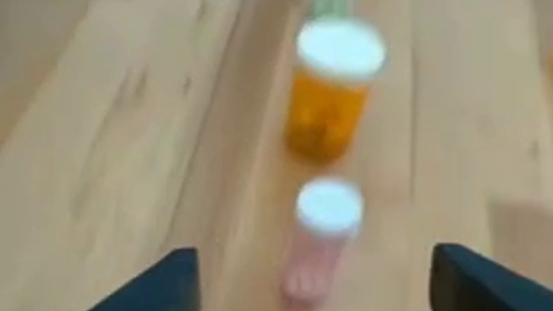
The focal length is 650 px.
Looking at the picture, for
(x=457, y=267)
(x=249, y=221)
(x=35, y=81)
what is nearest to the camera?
(x=457, y=267)

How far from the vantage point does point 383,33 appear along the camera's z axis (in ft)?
1.523

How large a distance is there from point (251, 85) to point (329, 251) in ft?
0.536

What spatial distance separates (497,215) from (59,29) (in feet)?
0.953

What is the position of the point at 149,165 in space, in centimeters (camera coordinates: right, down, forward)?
(-6.9, 0.5, 34.6)

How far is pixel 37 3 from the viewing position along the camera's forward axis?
16.87 inches

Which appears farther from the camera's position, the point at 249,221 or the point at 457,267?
the point at 249,221

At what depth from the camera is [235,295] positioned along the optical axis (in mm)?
299

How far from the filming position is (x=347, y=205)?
26.6cm

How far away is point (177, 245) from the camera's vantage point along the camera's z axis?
314mm

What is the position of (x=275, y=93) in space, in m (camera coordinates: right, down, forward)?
(-0.001, -0.038, 0.402)

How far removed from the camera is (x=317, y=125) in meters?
0.354

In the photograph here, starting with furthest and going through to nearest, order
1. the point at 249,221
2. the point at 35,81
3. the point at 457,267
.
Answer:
1. the point at 35,81
2. the point at 249,221
3. the point at 457,267

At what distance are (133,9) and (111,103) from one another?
9.5 cm

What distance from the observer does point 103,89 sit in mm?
381

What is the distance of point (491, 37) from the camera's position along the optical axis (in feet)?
1.582

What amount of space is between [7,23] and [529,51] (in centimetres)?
36.3

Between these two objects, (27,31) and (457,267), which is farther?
(27,31)

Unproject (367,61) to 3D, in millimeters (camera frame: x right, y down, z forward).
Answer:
(45, -47, 326)

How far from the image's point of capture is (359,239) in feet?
1.094

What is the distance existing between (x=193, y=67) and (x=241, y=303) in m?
0.169

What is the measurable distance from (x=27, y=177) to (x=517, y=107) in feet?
1.000
